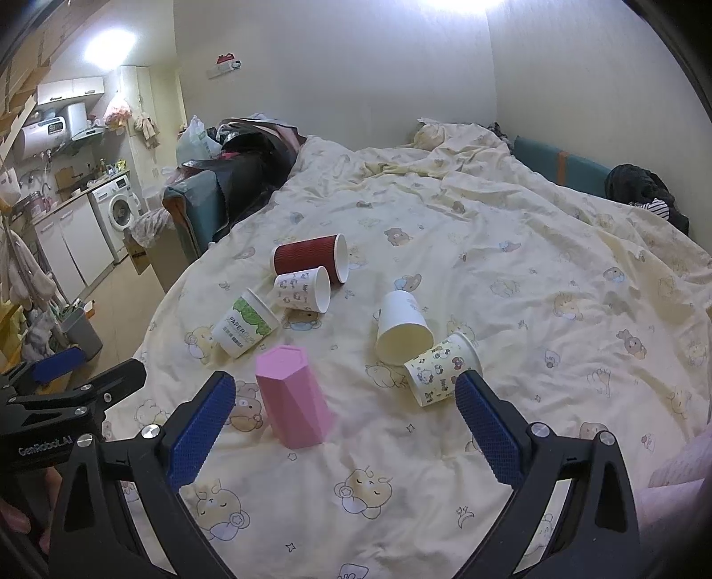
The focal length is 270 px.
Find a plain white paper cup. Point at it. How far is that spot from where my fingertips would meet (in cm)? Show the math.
Where the fingertips would meet: pixel (347, 372), depth ≈ 12.9 cm
Plain white paper cup: pixel (404, 332), depth ≈ 30.6 cm
Forward = object depth - fingertip depth = 30.6 - 12.9 = 17.7 cm
Right of the fingertips ≈ 6.7 cm
Down from the fingertips ≈ 0.5 cm
Straight-line distance = sqrt(forward^2 + right^2 + down^2) = sqrt(17.7^2 + 6.7^2 + 0.5^2) = 18.9 cm
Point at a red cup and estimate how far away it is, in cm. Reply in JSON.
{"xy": [329, 252], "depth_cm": 44.0}
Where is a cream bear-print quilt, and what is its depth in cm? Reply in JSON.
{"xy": [579, 298], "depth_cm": 35.4}
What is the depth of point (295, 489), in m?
0.208
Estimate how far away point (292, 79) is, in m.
1.252
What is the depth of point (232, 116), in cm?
135.3
